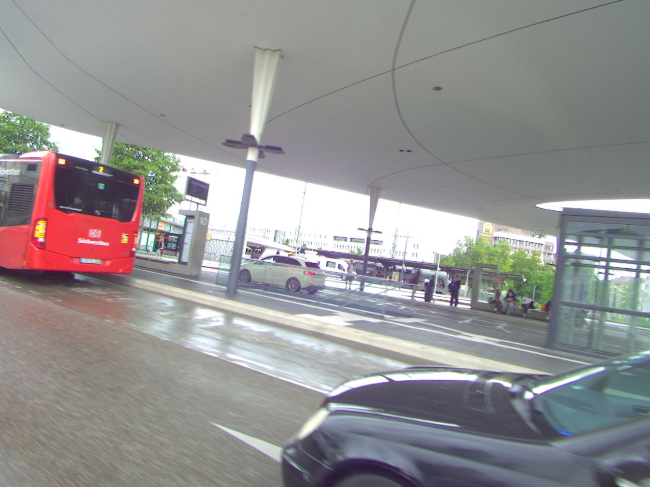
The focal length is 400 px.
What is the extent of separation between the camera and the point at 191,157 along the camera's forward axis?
89.5 ft

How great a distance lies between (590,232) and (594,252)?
1.81m

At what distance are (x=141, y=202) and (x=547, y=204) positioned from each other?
87.4 feet

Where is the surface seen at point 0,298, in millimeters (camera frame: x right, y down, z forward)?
(-5920, 973, 7262)

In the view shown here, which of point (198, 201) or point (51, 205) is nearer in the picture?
point (51, 205)

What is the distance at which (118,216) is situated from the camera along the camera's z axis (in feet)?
34.6

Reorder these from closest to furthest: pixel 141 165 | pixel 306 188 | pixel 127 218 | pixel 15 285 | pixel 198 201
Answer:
pixel 15 285, pixel 127 218, pixel 198 201, pixel 141 165, pixel 306 188

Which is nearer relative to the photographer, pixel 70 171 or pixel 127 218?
pixel 70 171

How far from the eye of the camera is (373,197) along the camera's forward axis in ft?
88.2

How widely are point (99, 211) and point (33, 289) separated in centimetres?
226

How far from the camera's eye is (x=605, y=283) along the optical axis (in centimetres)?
1047

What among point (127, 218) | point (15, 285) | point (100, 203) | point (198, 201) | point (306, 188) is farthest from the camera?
point (306, 188)

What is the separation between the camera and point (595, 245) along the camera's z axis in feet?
34.5

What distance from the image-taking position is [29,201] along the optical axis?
921cm

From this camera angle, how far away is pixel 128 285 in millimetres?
11193

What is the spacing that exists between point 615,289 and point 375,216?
18430 mm

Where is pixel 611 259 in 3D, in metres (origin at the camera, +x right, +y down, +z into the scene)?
(6.36, 0.34, 8.93)

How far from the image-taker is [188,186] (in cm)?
1582

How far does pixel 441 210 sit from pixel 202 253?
67.6 ft

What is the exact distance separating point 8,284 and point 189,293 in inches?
153

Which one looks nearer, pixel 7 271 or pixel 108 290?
pixel 108 290

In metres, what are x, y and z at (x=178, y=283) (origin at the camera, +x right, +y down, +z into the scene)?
(-4.38, 1.17, 11.92)

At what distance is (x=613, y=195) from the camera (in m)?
20.5
